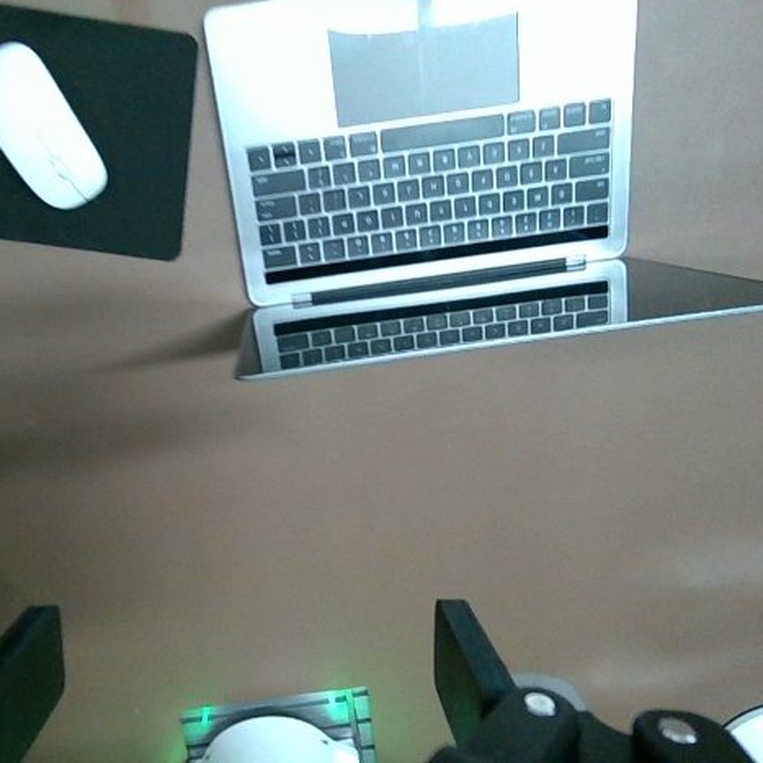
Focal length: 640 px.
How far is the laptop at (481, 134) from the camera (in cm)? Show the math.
Real span ≈ 30.1 cm
Edge pixels: (225, 157), (629, 122)
Span in the image = √((629 − 225)² + (157 − 122)²) = 406 px
Distance from the camera = focal length × real span ÷ span in the image = 640 × 30.1 ÷ 406 = 47.4 cm
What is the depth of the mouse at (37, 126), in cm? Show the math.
Real span ≈ 5.6 cm
Edge pixels: (1, 149), (69, 107)
Span in the image = √((69 − 1)² + (149 − 107)²) = 80 px
Distance from the camera = focal length × real span ÷ span in the image = 640 × 5.6 ÷ 80 = 44.8 cm
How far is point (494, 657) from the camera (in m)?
0.121
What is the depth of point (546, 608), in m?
0.618
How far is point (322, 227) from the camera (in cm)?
48.5
